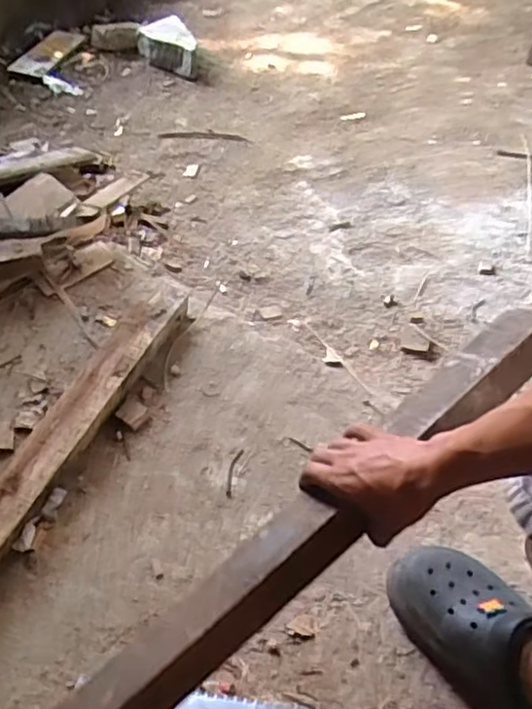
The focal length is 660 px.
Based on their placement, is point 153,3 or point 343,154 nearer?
point 343,154

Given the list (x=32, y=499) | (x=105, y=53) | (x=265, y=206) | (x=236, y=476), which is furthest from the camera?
(x=105, y=53)

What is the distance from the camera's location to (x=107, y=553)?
79.5 centimetres

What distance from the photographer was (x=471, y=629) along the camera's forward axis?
69.2cm

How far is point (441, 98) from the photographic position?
187.1cm

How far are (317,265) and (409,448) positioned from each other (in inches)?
28.39

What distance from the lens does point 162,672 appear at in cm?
54.4

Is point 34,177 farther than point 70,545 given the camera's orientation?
Yes

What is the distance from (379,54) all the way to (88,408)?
5.233 ft

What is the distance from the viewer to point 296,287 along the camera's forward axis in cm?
121.0

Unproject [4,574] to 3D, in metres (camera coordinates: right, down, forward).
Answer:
(-0.317, 0.267, 0.763)

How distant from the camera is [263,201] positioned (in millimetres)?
1403

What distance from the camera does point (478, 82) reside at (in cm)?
195.4

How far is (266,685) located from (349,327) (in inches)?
24.55

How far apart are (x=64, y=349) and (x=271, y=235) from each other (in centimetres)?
49.1

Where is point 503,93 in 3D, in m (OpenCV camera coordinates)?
(0.627, -0.694, 1.880)

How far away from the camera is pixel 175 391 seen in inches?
38.16

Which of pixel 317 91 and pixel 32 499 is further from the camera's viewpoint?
pixel 317 91

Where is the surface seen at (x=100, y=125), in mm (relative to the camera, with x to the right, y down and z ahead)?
(-398, -545, 1578)

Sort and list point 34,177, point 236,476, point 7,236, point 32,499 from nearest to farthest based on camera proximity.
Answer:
point 32,499, point 236,476, point 7,236, point 34,177

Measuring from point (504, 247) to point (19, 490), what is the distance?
1030 mm

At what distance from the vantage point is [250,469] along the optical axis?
88.5cm

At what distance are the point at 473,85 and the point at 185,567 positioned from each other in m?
1.654
